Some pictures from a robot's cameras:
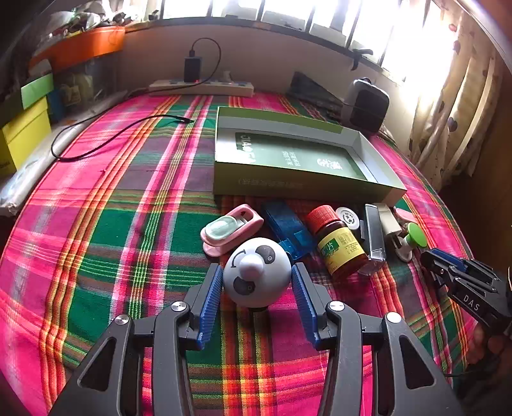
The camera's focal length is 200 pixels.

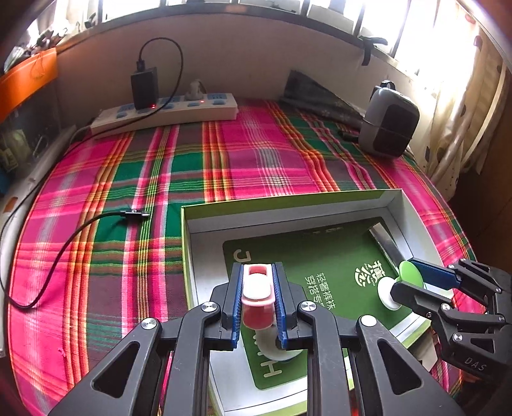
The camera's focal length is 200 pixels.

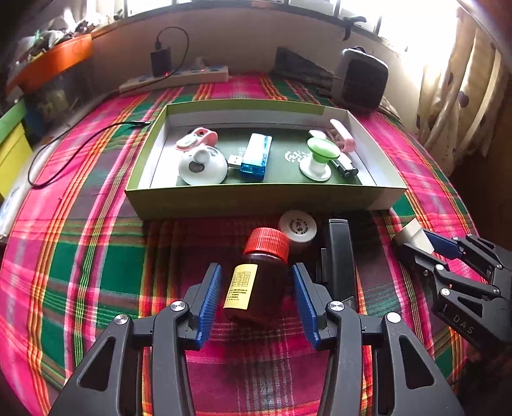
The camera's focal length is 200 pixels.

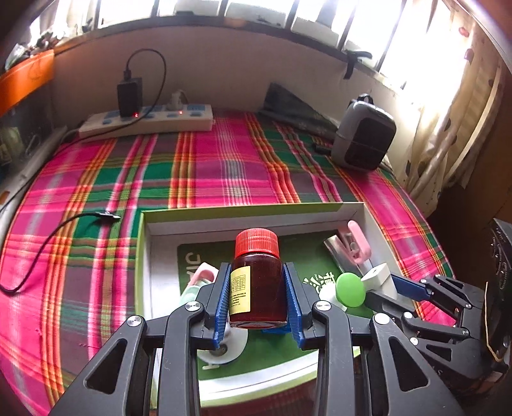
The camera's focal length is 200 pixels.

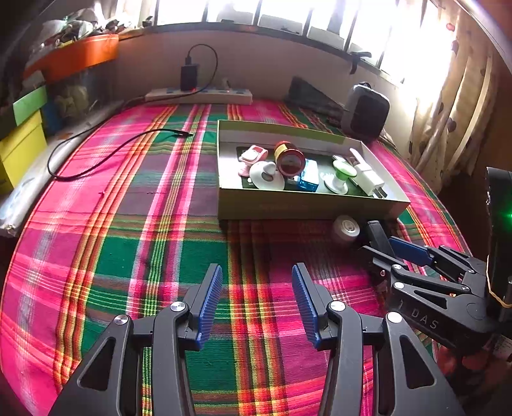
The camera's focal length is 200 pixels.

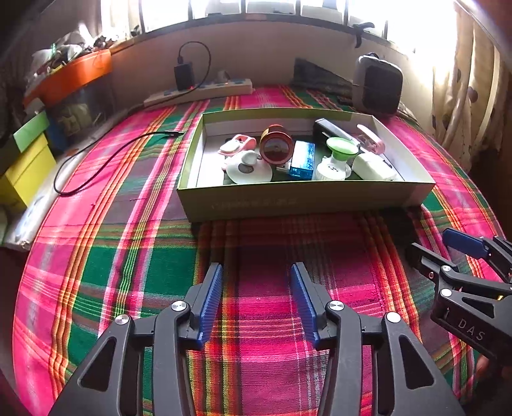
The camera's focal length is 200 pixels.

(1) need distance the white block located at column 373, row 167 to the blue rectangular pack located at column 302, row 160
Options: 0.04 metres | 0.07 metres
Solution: 0.07 metres
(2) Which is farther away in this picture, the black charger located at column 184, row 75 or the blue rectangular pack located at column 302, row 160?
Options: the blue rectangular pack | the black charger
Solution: the black charger
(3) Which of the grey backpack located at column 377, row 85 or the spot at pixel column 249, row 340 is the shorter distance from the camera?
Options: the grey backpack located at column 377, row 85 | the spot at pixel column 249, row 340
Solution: the spot at pixel column 249, row 340
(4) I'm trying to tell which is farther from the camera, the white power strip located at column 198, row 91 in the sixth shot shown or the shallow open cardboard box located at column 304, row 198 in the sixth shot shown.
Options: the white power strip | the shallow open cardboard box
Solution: the white power strip
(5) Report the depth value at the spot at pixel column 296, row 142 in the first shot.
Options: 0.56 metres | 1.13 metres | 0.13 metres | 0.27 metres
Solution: 0.27 metres
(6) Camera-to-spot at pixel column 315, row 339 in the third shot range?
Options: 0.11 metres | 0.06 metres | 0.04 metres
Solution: 0.06 metres
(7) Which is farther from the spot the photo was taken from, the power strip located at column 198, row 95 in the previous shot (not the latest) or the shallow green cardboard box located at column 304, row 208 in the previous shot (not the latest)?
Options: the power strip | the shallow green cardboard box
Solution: the power strip
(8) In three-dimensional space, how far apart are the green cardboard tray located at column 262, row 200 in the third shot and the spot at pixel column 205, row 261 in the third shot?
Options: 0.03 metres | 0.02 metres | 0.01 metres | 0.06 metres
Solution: 0.06 metres
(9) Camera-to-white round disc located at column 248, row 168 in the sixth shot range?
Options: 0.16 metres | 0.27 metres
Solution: 0.16 metres
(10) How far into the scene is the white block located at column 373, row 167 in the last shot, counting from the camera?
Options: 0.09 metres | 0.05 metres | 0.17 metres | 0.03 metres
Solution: 0.17 metres
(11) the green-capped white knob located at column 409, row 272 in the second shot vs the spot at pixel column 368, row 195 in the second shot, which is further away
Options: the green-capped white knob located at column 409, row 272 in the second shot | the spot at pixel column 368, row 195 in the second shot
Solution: the spot at pixel column 368, row 195 in the second shot
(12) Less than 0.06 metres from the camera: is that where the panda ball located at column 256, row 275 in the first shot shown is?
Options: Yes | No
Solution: No
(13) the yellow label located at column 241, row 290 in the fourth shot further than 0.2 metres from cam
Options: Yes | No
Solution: No
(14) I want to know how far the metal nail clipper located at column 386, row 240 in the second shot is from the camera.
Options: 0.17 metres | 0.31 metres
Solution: 0.17 metres
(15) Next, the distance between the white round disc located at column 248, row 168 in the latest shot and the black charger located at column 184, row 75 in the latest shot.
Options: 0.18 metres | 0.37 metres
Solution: 0.37 metres
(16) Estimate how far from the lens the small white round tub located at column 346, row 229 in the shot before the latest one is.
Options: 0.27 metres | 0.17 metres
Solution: 0.17 metres
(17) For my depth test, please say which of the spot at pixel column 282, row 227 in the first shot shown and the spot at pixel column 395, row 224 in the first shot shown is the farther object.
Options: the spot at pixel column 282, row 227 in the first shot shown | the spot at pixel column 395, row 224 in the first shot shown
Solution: the spot at pixel column 395, row 224 in the first shot shown
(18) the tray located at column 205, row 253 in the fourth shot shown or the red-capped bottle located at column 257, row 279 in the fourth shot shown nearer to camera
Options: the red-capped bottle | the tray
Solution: the red-capped bottle
